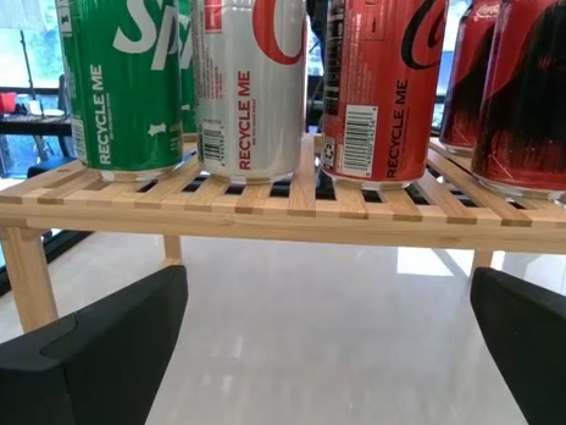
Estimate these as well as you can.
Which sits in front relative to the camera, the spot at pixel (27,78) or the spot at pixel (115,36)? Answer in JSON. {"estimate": "spot at pixel (115,36)"}
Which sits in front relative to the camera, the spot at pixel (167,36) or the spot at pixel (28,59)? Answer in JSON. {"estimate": "spot at pixel (167,36)"}
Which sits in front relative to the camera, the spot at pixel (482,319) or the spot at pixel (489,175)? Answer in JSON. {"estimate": "spot at pixel (482,319)"}
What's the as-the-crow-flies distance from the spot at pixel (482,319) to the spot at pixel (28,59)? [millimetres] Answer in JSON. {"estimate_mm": 4015}
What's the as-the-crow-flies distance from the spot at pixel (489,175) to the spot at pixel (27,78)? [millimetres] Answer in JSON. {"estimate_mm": 3965}
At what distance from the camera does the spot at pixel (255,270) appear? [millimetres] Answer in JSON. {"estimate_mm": 511}
